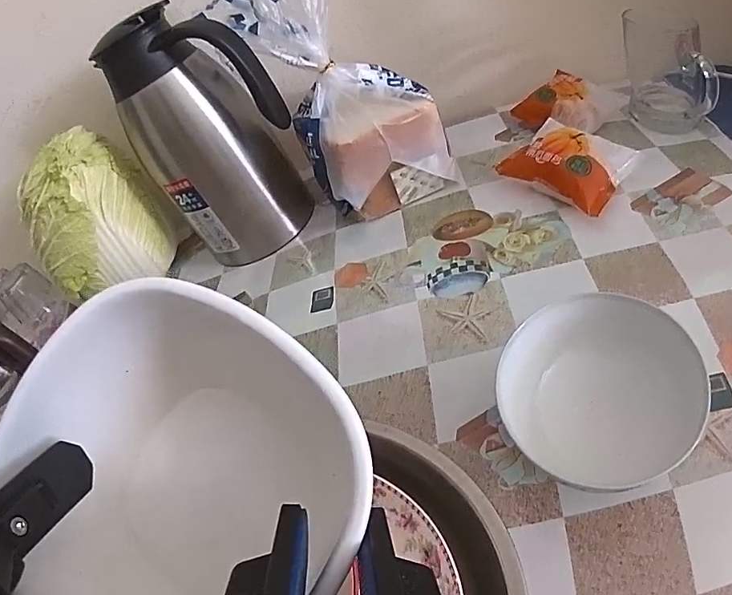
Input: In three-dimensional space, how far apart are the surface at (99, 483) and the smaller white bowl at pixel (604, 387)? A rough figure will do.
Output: Approx. 26 centimeters
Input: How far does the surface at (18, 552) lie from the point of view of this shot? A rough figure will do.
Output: Approx. 9 centimeters
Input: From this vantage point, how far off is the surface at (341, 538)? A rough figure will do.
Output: Approx. 10 centimeters
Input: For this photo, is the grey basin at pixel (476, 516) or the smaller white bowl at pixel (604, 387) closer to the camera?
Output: The grey basin
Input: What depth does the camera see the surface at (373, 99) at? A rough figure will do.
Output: Approx. 40 centimeters
